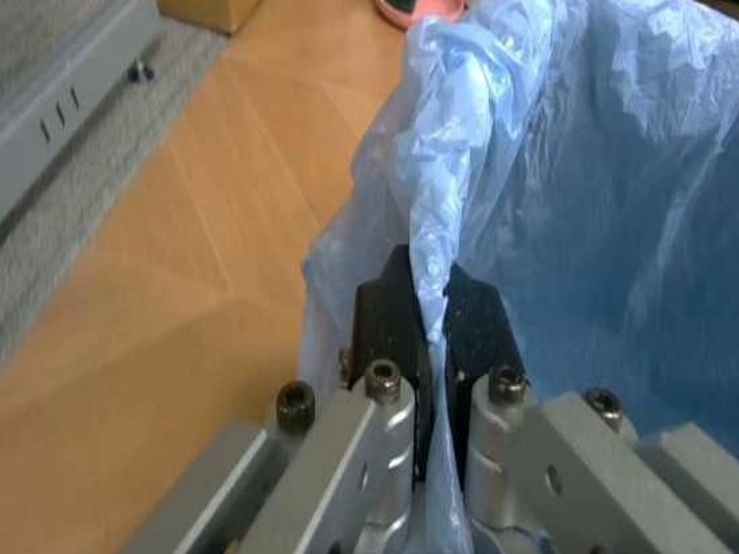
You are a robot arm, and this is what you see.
The photo places the spot at (153,177) at a depth of 25.2 inches.
In this photo, of the spot at (166,398) and the spot at (545,311), the more distant one is the spot at (166,398).
The range from the camera to the spot at (321,181) is 26.7 inches.
From the lens, the spot at (189,236) is about 23.4 inches away.
From the viewpoint of this photo, the spot at (521,87) is 5.6 inches away.
